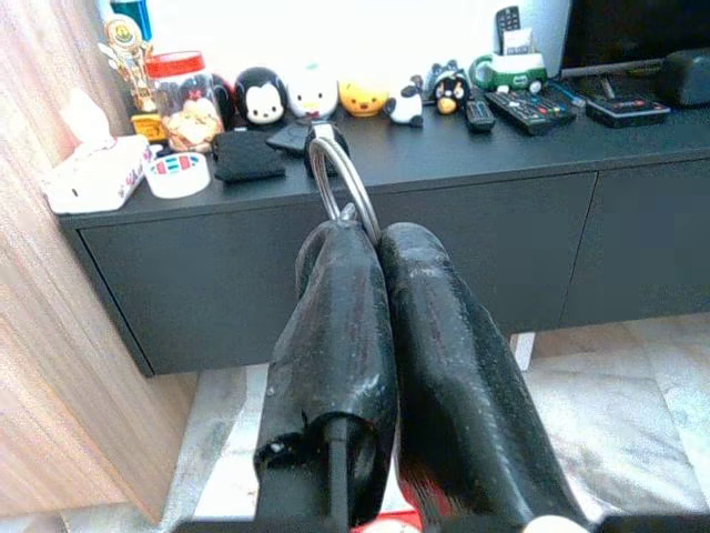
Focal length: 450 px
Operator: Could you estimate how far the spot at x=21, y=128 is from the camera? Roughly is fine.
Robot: about 58 cm
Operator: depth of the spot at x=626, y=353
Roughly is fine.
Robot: about 101 cm
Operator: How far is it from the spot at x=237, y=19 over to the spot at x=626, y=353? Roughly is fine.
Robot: about 109 cm
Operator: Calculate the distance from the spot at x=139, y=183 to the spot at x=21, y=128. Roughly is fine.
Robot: about 15 cm
